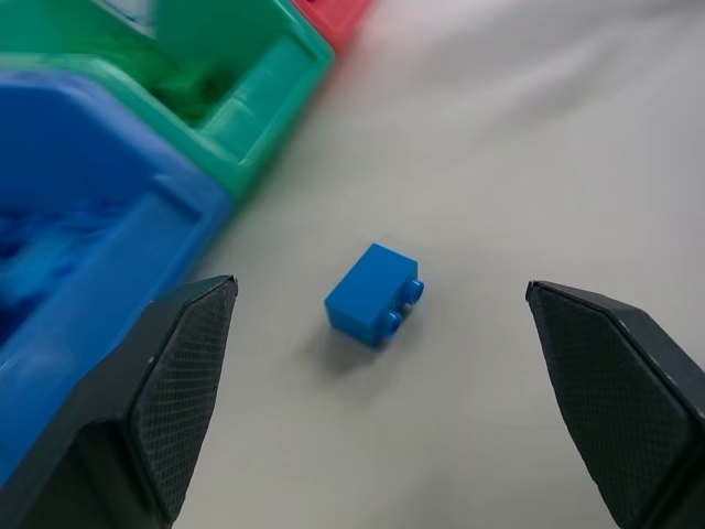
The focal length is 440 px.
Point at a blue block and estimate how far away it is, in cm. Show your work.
Pixel: (375, 293)
Opposite edges: (347, 334), (403, 255)
Span in pixels = sqrt((403 - 347)^2 + (334 - 255)^2) = 97 px
Actual span: about 3.4 cm
Depth = focal length * actual span / span in pixels = 440 * 3.4 / 97 = 15.4 cm
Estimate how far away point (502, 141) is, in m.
0.20
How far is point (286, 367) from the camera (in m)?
0.15
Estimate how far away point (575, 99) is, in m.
0.22
